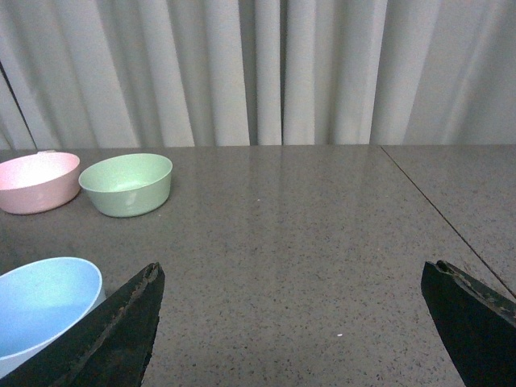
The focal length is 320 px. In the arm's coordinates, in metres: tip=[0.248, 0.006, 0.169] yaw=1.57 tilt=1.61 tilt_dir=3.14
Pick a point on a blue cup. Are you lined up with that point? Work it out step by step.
Blue cup: at (40, 302)
Spot straight below the gripper: below the image
Gap right in the image ≈ -0.164 m
Gap up in the image ≈ 0.085 m
Image right, in the arm's axes = (cos(yaw), sin(yaw)) = (cos(1.57), sin(1.57)) = (0.001, 1.000)
Image up, in the arm's axes = (-sin(yaw), cos(yaw)) = (-1.000, 0.001)
Move = gap right × image right + gap up × image up = -0.164 × (0.001, 1.000) + 0.085 × (-1.000, 0.001) = (-0.085, -0.164) m
New position = tip + move = (0.248, 0.006) + (-0.085, -0.164) = (0.163, -0.158) m
Length of the move = √((-0.085)² + (-0.164)²) = 0.185 m
Lined up (within 0.02 m)? 0.185 ≥ 0.02, so no
